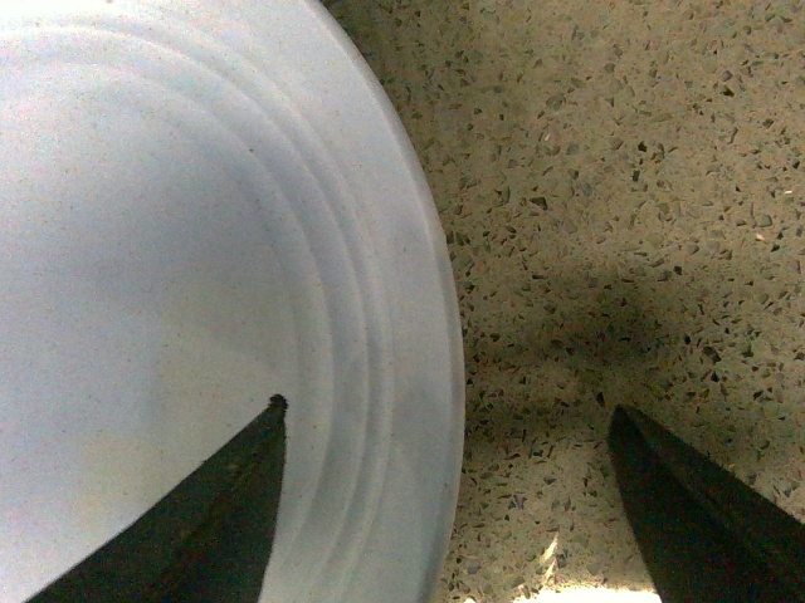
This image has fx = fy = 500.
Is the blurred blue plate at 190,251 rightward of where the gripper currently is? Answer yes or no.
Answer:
No.
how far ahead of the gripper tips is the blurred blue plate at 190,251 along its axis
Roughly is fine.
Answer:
0.03 m.
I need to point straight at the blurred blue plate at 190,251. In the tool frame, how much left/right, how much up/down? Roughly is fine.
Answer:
0.06 m left, then 0.02 m up.
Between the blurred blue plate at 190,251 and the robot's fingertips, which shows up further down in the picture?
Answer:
The robot's fingertips.
